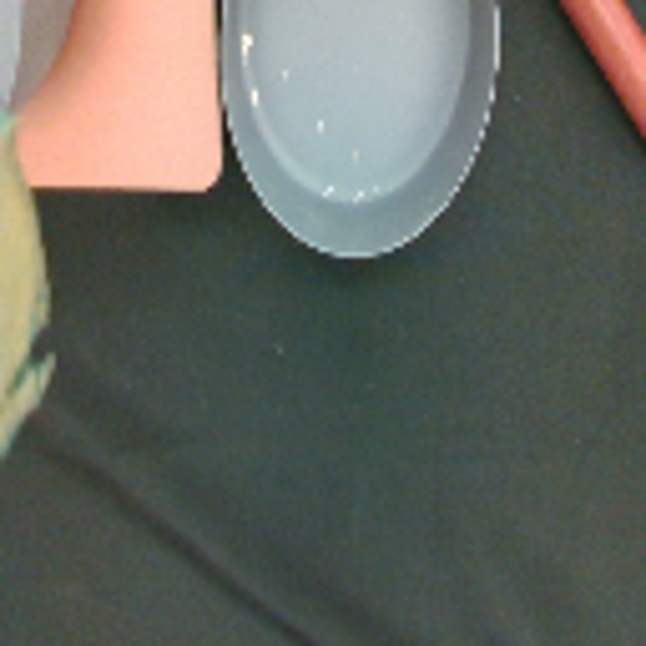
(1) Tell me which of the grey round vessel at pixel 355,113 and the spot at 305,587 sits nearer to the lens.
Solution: The grey round vessel at pixel 355,113
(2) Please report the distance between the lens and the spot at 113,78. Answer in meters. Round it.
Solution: 0.28 meters
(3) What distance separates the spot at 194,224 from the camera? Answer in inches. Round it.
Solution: 13 inches
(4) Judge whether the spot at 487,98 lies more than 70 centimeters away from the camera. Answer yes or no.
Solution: No
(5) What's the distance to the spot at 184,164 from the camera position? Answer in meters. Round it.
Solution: 0.29 meters
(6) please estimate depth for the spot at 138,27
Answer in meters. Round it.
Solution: 0.28 meters
